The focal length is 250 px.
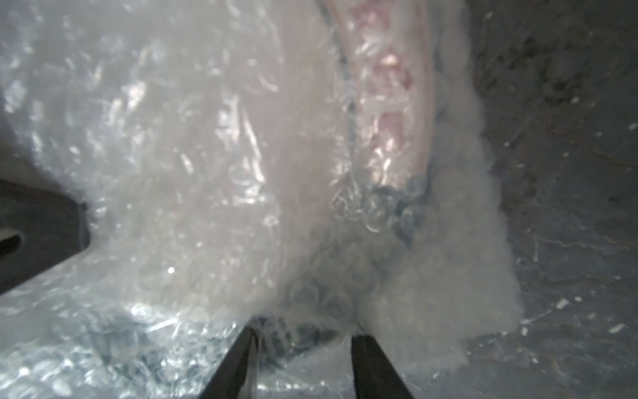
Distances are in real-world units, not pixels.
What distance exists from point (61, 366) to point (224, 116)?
0.376 feet

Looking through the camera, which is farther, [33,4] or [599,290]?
[599,290]

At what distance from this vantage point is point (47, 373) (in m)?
0.095

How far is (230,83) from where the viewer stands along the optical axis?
6.4 cm

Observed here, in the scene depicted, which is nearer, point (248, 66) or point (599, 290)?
point (248, 66)

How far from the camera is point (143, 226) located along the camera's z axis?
0.079 metres

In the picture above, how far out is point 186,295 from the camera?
0.089m

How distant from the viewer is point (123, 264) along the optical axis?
8.3cm

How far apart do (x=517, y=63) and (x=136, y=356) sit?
0.564 feet

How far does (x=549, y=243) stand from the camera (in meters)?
0.109

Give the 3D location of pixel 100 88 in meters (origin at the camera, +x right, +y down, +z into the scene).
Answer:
(-0.059, -0.028, 0.064)

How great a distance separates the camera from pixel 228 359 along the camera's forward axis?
0.074 metres

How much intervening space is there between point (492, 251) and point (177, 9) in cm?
13.6

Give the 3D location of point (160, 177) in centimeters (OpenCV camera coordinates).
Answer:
(-4.8, -0.6, 7.3)

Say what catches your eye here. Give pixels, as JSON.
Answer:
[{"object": "dinner plate", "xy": [399, 204]}]

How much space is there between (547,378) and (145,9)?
0.741 feet

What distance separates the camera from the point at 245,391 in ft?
0.255
